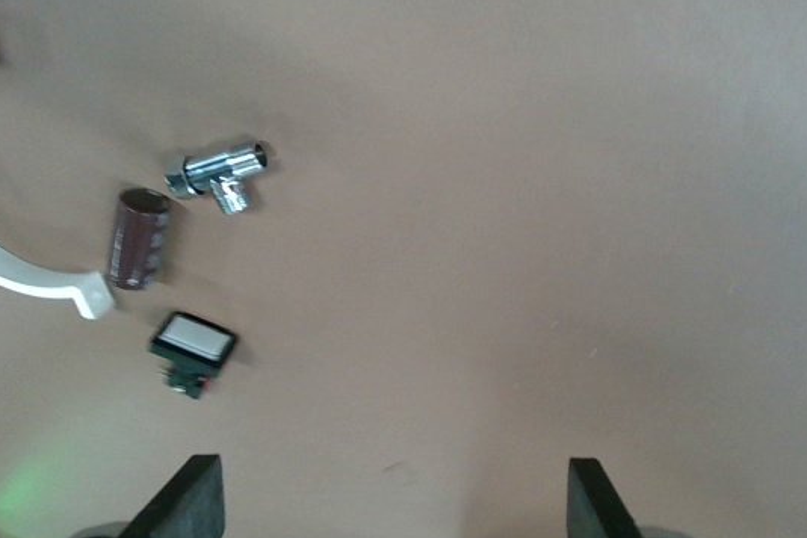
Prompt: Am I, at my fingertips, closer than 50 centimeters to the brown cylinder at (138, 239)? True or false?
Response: True

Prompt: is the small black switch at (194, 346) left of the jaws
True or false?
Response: True

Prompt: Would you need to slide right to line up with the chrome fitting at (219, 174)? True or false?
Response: False

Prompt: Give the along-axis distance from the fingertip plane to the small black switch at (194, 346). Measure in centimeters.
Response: Something like 22.8 centimeters.

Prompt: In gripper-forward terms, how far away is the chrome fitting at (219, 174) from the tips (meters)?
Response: 0.188 meters ahead.

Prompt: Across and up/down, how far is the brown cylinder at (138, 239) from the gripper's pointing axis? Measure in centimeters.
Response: Move 17.2 centimeters to the left and 6.2 centimeters up.

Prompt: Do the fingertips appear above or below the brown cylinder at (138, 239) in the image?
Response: The fingertips appear below the brown cylinder at (138, 239) in the image.

